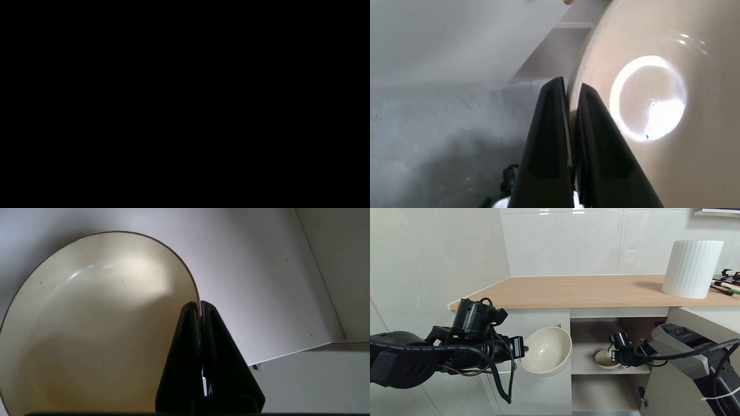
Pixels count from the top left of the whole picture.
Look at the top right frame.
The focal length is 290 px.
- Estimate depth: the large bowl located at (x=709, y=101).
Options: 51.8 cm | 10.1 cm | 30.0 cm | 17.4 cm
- 17.4 cm
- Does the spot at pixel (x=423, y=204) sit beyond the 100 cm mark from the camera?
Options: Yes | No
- No
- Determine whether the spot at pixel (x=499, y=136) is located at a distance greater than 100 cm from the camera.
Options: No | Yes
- No
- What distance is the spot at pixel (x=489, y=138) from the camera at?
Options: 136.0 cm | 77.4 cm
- 77.4 cm
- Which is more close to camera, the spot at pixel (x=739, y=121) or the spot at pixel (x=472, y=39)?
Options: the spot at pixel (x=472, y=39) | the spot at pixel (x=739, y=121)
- the spot at pixel (x=739, y=121)
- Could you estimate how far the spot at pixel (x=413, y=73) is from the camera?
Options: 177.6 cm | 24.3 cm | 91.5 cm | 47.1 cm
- 47.1 cm
